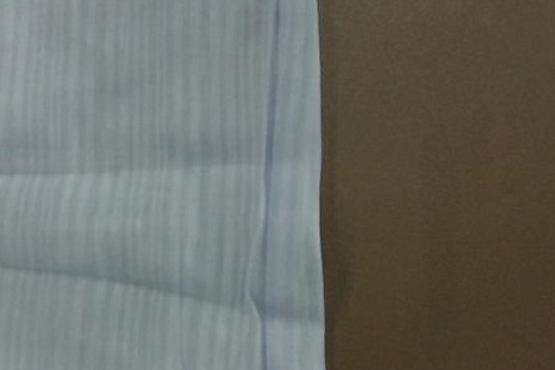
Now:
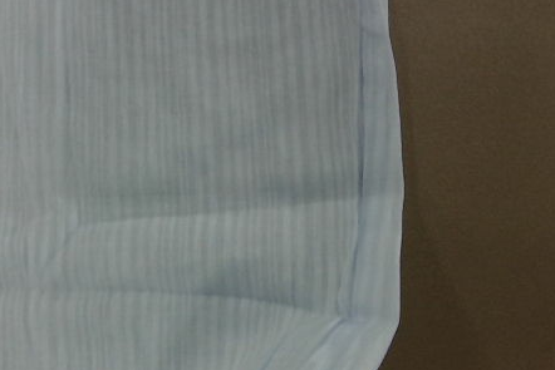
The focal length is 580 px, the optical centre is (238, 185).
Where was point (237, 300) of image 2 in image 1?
[110, 284]
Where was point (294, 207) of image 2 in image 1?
[187, 170]
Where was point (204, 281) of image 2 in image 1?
[69, 257]
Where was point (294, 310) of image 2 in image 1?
[179, 297]
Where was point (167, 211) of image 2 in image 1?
[31, 169]
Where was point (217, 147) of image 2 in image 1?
[99, 93]
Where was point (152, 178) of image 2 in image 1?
[16, 128]
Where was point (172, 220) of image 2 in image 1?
[36, 179]
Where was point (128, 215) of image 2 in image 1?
out of view
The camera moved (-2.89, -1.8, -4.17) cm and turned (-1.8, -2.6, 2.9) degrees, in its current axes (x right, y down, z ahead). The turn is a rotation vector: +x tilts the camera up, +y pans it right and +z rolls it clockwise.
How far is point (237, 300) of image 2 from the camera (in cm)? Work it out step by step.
In image 1: (110, 284)
Lens distortion: small
Without the rotation = (110, 284) rotated by (1.8, 2.6, -2.9) degrees = (143, 270)
Disparity in x = 143 - 237 = -94 px
Pixels from centre = 143 - 238 = -95 px
Depth = (focal length · move right - pixels from centre · move ahead) / disparity = (580 · (-2.89) - (-95) · (-4.17)) / (-94) = (-1676.2 - 396.15) / (-94) = -2072.35 / (-94) = 22.0 cm
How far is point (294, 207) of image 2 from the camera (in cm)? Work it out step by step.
In image 1: (187, 170)
Lens distortion: small
Without the rotation = (187, 170) rotated by (1.8, 2.6, -2.9) degrees = (212, 154)
Disparity in x = 212 - 294 = -82 px
Pixels from centre = 212 - 238 = -26 px
Depth = (focal length · move right - pixels from centre · move ahead) / disparity = (580 · (-2.89) - (-26) · (-4.17)) / (-82) = (-1676.2 - 108.42) / (-82) = -1784.62 / (-82) = 21.8 cm
